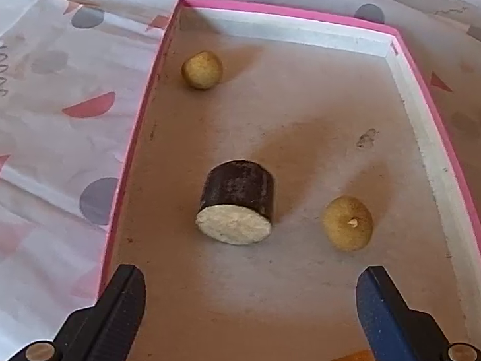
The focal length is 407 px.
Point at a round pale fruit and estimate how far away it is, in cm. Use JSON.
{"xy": [202, 71], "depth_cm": 25.9}
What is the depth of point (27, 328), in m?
0.162
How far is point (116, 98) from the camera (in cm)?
26.6
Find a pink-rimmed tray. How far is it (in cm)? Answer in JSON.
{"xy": [463, 195], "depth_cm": 21.2}
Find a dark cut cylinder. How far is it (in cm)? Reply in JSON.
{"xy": [239, 192], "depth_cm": 18.2}
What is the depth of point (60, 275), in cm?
18.0
